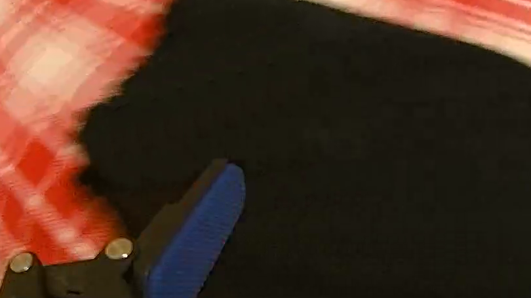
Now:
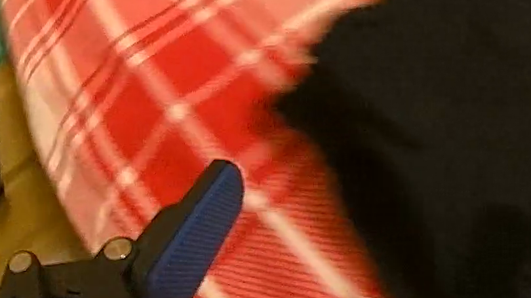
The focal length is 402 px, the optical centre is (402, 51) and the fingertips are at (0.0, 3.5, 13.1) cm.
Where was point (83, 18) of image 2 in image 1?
out of view
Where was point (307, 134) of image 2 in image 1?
[107, 199]
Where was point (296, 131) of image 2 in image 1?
[100, 198]
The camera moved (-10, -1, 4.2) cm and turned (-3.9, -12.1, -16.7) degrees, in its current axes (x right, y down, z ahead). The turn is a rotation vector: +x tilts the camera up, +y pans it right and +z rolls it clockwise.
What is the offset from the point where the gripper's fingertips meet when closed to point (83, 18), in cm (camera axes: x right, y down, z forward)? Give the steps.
Same point in image 1: out of view, so can't triangulate
Depth by eye: about 17.6 cm
Right of the camera: about -18.2 cm
Down from the camera: about -1.9 cm
From the fingertips = (right, down, depth) - fingertips = (-18.2, -1.9, 17.6) - (0.0, 3.5, 13.1) = (-18.2, -5.4, 4.5) cm
Between the fingers? no
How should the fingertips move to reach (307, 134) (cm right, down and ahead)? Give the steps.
Same point in image 1: (107, 199)
Lens distortion: too large to triangulate
Depth by eye: about 14.6 cm
Right of the camera = (x - centre x) * depth / focal length = (307 - 402) * 14.6 / 402 = -3.5 cm
Down from the camera = (y - centre y) * depth / focal length = (134 - 51) * 14.6 / 402 = 3.0 cm
From the fingertips = (right, down, depth) - fingertips = (-3.5, 3.0, 14.6) - (0.0, 3.5, 13.1) = (-3.5, -0.5, 1.5) cm
Between the fingers? no
